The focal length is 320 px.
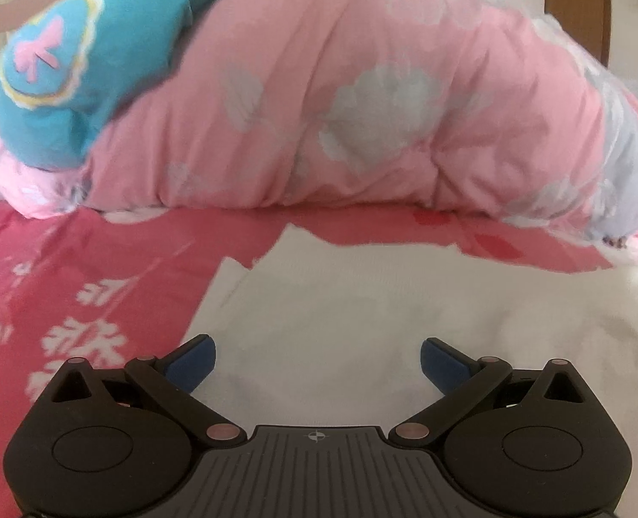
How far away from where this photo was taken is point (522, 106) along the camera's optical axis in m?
0.212

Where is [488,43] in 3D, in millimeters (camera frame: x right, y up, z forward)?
(138, 174, 184)

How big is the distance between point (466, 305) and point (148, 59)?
0.285 metres

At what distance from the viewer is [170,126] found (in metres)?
0.235

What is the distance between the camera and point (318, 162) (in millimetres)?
269

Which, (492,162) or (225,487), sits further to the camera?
(492,162)

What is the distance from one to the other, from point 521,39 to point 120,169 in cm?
40.3

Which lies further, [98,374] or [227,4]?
[227,4]

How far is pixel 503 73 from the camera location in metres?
0.195

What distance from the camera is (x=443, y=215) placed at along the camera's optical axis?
1.056 ft

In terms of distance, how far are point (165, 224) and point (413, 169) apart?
0.249 metres

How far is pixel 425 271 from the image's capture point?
0.707 feet

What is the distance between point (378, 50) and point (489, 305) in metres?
0.198

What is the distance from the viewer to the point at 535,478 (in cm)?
3.9

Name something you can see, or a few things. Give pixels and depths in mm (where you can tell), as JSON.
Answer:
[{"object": "white garment", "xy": [359, 316], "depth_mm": 181}, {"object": "red bedsheet", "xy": [82, 282], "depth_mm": 209}, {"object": "teal pillow", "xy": [47, 90]}]

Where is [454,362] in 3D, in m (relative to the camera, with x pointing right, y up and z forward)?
(0.050, -0.038, 0.106)

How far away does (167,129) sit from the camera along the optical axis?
0.237 metres

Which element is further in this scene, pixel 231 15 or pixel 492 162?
pixel 492 162
